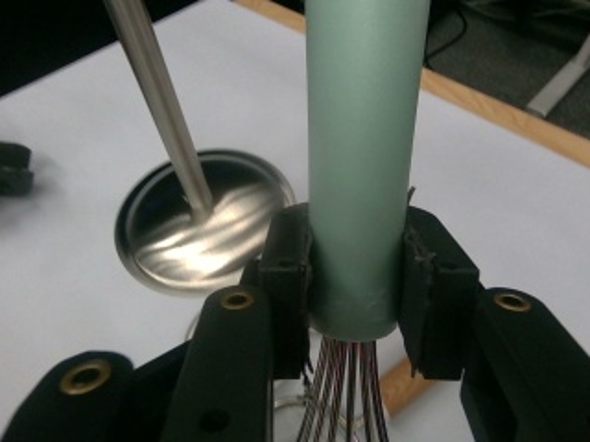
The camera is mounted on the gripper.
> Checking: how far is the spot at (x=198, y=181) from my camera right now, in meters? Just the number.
0.299
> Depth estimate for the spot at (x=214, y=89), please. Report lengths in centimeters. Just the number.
43.6
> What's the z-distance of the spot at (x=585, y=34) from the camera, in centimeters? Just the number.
153.0
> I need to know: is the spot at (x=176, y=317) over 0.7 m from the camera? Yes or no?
No
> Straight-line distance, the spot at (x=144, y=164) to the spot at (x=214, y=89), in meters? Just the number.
0.121
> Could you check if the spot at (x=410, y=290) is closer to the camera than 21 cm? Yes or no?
Yes
